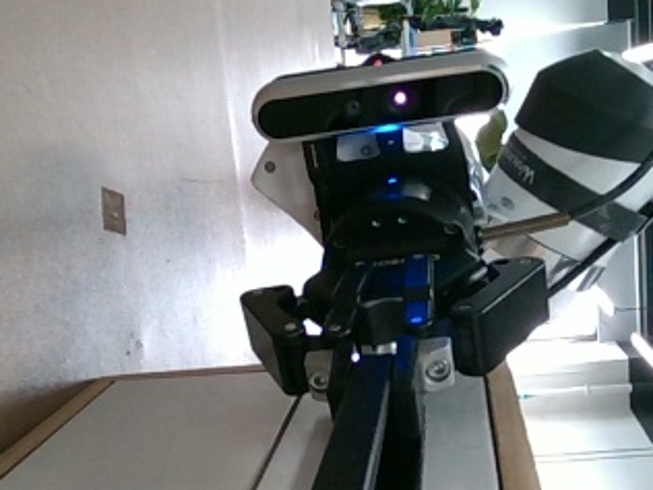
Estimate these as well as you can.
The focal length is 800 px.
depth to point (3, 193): 34.7 cm
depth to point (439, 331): 29.0 cm
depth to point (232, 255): 68.8 cm
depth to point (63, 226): 39.6 cm
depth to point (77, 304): 40.1 cm
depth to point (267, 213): 83.9 cm
